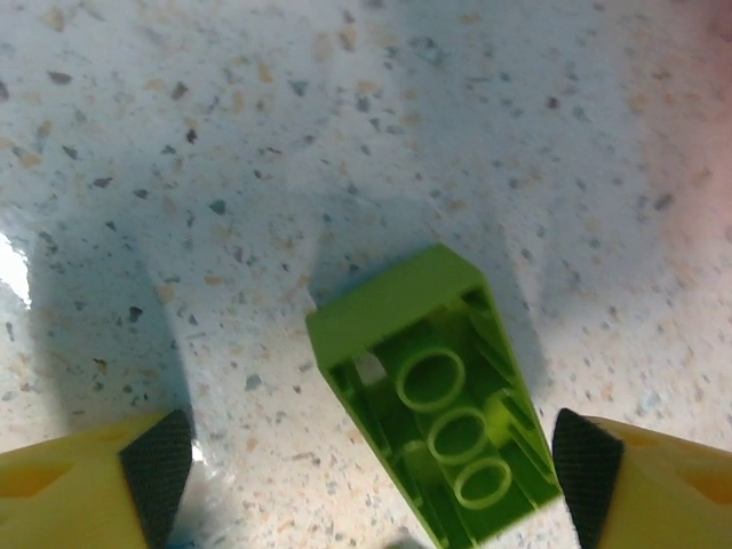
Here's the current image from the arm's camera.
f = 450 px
> You're looking through the wrist camera. How would you move to aim straight at the green brick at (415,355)?
(A) right by 0.008 metres, down by 0.025 metres
(B) right by 0.008 metres, up by 0.025 metres
(B) right by 0.008 metres, up by 0.025 metres
